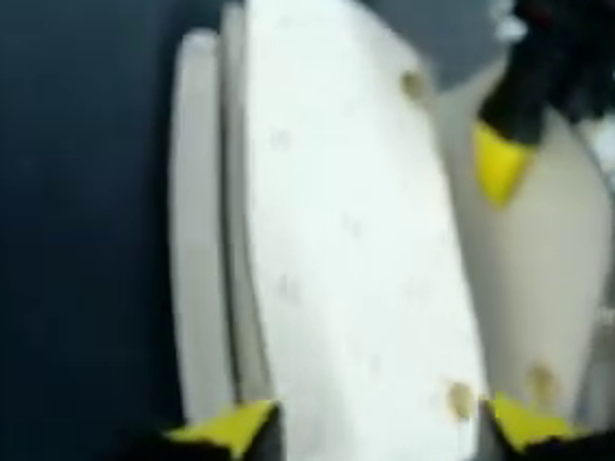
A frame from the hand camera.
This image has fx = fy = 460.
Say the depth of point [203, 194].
15.8 cm, roughly.
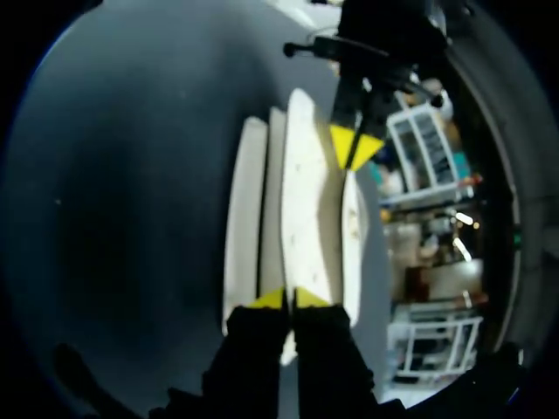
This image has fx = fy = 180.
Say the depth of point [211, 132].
13.8 cm, roughly.
